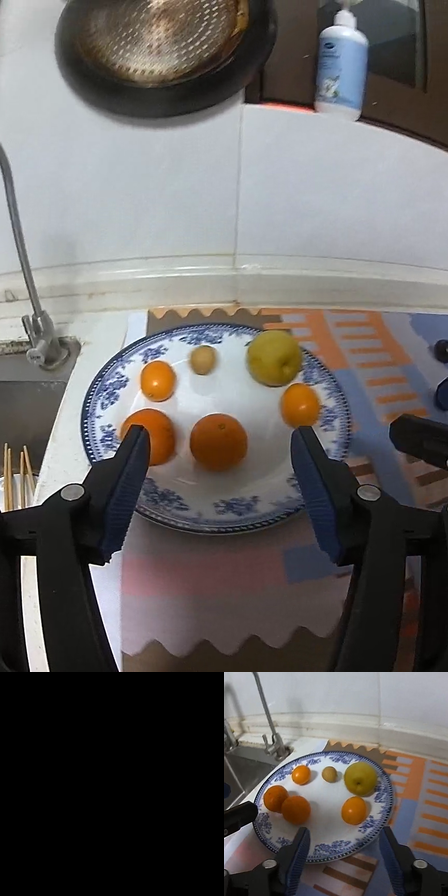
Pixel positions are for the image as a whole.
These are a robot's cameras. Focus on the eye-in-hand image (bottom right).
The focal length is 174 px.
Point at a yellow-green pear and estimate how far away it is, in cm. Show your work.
Pixel: (360, 778)
Edge pixels: (344, 771), (376, 786)
Apparent size = √((376 - 344)² + (786 - 771)²) = 35 px
Real size ≈ 4.9 cm
Depth = focal length × real size / apparent size = 174 × 4.9 / 35 = 24.4 cm
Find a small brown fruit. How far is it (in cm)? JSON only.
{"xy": [329, 775], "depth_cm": 27.7}
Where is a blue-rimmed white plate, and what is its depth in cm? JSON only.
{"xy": [330, 848], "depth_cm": 19.4}
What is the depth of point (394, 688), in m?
0.280
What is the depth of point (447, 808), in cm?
22.4
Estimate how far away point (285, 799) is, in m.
0.242
